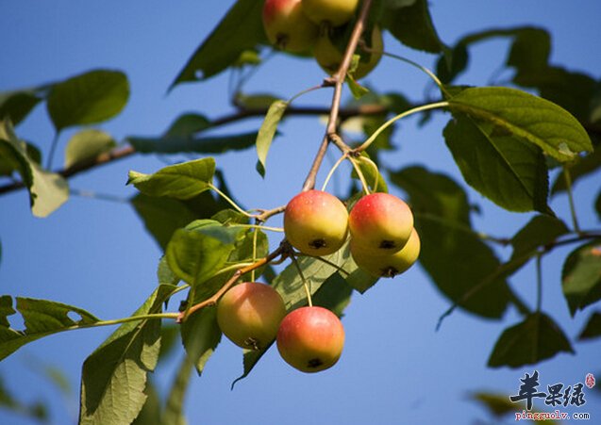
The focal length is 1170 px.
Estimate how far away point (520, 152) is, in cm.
47.4
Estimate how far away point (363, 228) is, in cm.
38.9
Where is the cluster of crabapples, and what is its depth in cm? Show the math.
Position in the image: (321, 237)
Edge pixels: (249, 349), (394, 196)
Apparent span = sqrt((394 - 249)^2 + (349 - 196)^2) = 211 px
Actual span ≈ 7.1 cm
Depth = focal length * actual span / apparent span = 1170 * 7.1 / 211 = 39.4 cm
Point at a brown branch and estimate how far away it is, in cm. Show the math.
Position in the image: (232, 282)
Edge pixels: (175, 321), (286, 245)
Apparent span = sqrt((286 - 175)^2 + (321 - 245)^2) = 135 px
Actual span ≈ 4.6 cm
Depth = focal length * actual span / apparent span = 1170 * 4.6 / 135 = 39.9 cm
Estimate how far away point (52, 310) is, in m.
0.413
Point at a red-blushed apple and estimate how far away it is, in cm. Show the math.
Position in the image: (251, 315)
Edge pixels: (229, 338), (273, 288)
Apparent span = sqrt((273 - 229)^2 + (338 - 288)^2) = 67 px
Actual span ≈ 2.3 cm
Depth = focal length * actual span / apparent span = 1170 * 2.3 / 67 = 40.2 cm
